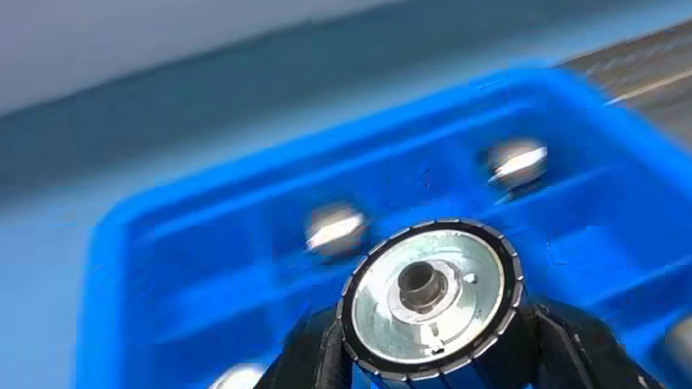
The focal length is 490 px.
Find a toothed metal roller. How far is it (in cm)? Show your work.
Location: (434, 313)
Edges: (345, 343), (527, 306)
Size in pixels = √((527 - 345)² + (343 - 306)²) = 186 px
True size ≈ 3.5 cm
Distance = focal length · true size / size in pixels = 490 · 3.5 / 186 = 9.2 cm
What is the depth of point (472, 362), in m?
0.08
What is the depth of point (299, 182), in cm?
20.4
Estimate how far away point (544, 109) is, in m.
0.22
